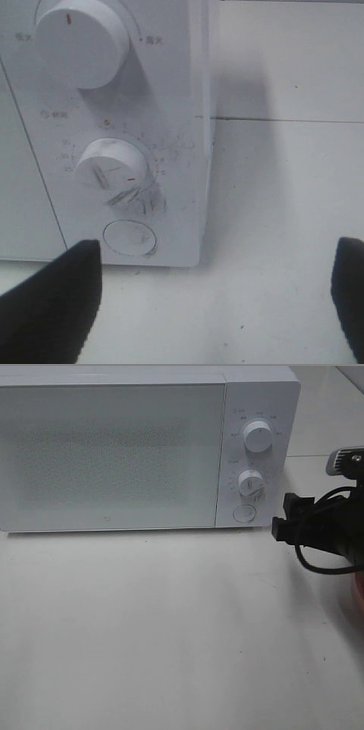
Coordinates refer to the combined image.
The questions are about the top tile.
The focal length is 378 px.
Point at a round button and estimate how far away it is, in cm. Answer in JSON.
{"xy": [130, 237], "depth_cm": 25.6}
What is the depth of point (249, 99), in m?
0.526
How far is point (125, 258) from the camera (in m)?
0.270
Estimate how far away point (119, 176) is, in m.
0.204
